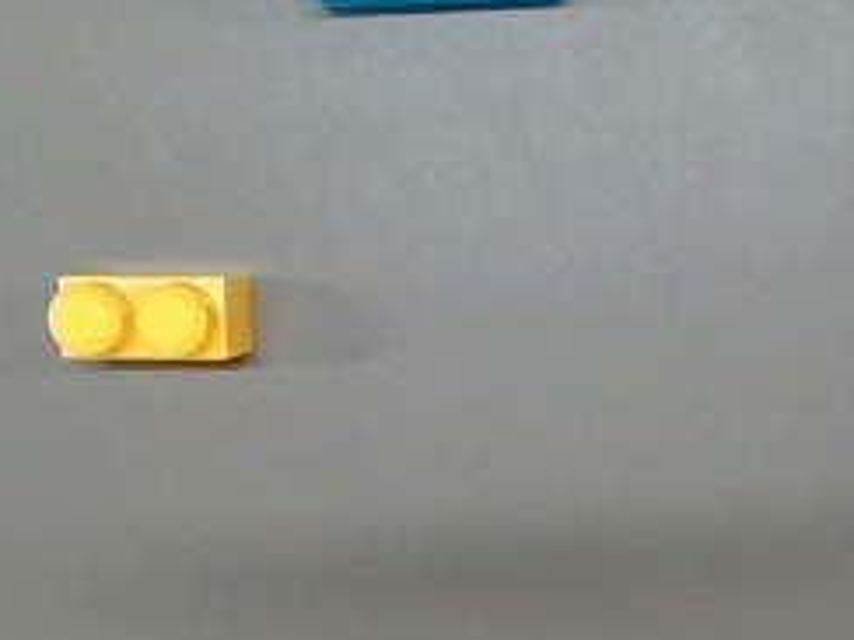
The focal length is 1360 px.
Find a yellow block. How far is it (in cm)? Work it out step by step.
Position in the image: (176, 316)
Endpoints: (50, 318), (250, 318)
Apparent span = 250 - 50 = 200 px
True span ≈ 7.1 cm
Distance from the camera = focal length · true span / apparent span = 1360 · 7.1 / 200 = 48.3 cm
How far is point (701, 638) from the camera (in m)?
0.564
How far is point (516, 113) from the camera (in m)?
0.533
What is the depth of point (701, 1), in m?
0.528
